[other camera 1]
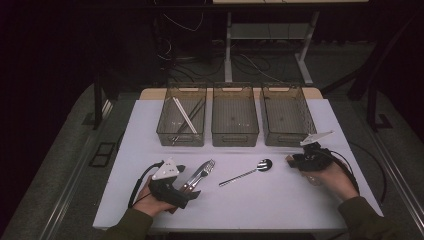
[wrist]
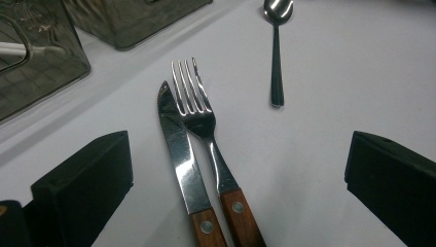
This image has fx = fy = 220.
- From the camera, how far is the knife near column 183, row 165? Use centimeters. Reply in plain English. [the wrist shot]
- The depth is 13.6 centimeters.
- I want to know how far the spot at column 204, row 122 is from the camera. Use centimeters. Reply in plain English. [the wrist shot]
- 15.9 centimeters from the camera.
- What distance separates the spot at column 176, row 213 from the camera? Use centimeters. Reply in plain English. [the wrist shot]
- 12.3 centimeters or so.
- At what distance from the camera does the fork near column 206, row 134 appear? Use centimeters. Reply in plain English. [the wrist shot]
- 15.3 centimeters from the camera.
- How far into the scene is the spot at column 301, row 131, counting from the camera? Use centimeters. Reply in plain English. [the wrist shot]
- Roughly 16.7 centimeters.
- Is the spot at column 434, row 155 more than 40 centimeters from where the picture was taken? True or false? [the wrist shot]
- False
